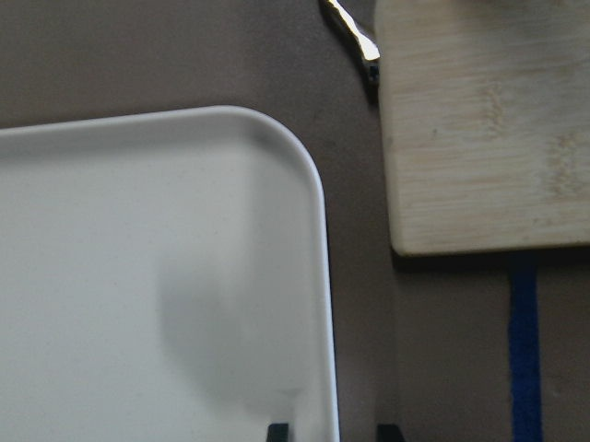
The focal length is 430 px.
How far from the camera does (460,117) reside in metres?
0.133

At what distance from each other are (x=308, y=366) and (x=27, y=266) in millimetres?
120

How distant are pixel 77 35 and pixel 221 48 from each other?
5.8 centimetres

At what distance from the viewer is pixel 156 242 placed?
0.164 meters

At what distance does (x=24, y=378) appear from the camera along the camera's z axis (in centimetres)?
17.5

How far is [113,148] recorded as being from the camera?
165 mm

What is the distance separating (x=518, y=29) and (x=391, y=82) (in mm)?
41

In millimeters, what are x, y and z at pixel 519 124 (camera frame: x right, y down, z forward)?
(69, -29, 131)

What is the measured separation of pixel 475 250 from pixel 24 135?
17.4cm

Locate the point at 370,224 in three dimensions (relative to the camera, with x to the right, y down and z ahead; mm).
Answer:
(26, 2, 153)

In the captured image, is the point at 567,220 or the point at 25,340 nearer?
the point at 567,220

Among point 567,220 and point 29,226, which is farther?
point 29,226

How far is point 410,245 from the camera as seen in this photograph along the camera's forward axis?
0.137 m

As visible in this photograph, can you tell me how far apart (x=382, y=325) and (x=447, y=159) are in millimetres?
63

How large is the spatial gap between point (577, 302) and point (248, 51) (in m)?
0.145

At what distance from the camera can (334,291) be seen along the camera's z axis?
6.12 inches

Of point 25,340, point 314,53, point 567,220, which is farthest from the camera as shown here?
point 25,340

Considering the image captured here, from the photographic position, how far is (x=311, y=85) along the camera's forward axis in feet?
0.504

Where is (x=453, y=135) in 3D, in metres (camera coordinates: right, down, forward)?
(0.049, -0.026, 0.134)

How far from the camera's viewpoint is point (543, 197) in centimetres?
13.1

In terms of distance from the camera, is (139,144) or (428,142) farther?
(139,144)

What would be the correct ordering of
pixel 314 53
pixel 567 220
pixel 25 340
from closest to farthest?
1. pixel 567 220
2. pixel 314 53
3. pixel 25 340

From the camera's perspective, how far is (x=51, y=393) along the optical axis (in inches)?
6.83
